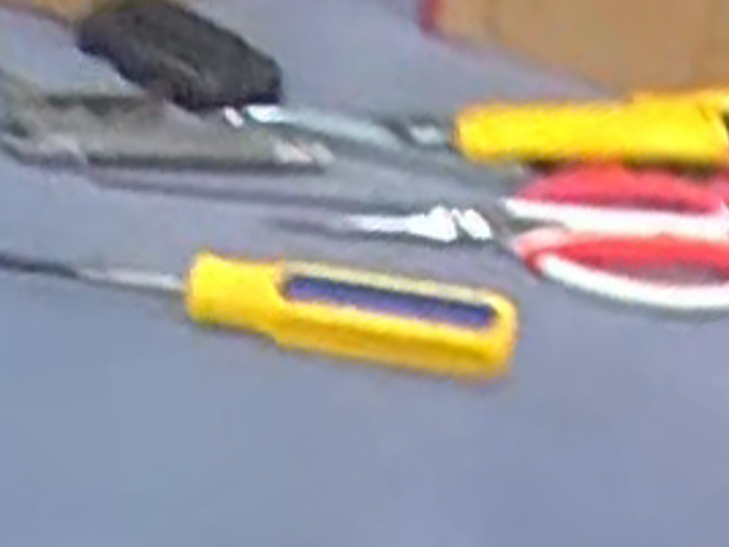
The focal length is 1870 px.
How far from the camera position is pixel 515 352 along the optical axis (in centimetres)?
63.1

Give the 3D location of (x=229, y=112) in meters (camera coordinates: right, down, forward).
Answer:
(-0.057, -0.068, 0.787)

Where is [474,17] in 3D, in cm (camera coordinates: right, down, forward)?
(5.3, -12.3, 89.3)

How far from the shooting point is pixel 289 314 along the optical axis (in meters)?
0.625

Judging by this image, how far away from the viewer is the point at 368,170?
75.7cm

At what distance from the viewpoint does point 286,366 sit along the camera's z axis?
61.5cm

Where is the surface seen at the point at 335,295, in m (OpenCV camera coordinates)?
(-0.010, 0.007, 0.625)

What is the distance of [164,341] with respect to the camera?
631mm

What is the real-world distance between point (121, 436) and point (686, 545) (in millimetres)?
178

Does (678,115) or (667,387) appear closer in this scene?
(667,387)

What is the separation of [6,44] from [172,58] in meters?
0.081

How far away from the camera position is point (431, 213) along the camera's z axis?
72.9cm

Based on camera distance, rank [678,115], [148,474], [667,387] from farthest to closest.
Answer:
[678,115] → [667,387] → [148,474]

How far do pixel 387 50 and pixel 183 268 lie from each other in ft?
0.839

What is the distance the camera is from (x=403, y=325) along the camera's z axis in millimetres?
625

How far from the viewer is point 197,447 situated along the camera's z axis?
1.929 ft

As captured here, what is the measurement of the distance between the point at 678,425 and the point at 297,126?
0.794ft

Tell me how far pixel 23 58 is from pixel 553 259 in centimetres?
26.1

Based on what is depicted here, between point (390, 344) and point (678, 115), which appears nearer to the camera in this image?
point (390, 344)

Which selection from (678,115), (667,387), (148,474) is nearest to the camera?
(148,474)

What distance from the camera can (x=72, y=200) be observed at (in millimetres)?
716

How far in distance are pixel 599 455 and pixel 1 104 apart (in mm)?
317
